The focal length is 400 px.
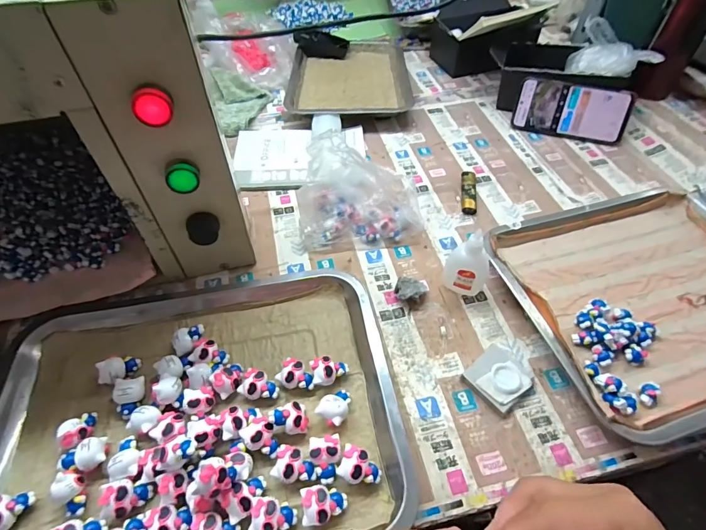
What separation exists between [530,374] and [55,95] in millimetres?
460

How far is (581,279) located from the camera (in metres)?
0.46

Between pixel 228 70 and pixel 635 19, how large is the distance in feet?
2.22

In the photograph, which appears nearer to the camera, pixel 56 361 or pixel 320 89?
pixel 56 361

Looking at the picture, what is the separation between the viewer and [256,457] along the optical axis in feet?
1.09

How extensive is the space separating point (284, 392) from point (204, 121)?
25.0cm

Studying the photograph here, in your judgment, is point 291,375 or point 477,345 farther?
point 477,345

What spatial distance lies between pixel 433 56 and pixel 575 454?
28.64 inches

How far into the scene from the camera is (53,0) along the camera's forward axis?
0.25 m

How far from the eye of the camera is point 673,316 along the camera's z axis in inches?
16.74

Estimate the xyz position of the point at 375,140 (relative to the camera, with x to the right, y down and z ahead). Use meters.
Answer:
(0.036, -0.199, 0.635)

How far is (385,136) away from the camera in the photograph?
2.102 ft

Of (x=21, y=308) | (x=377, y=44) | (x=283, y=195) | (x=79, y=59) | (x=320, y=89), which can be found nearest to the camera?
(x=79, y=59)

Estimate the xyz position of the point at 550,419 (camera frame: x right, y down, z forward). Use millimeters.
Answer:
(180, 141, 364)

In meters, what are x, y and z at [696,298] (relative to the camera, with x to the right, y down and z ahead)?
(0.379, 0.037, 0.440)

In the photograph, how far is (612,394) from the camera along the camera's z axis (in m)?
0.36

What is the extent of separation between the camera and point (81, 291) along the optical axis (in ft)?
1.44

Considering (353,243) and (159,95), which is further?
(353,243)

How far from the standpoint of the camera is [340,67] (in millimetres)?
775

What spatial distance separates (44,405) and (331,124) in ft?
1.63

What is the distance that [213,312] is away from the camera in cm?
42.9

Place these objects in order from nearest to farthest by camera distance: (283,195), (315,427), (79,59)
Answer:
(79,59) → (315,427) → (283,195)

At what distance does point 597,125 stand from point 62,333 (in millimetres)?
750
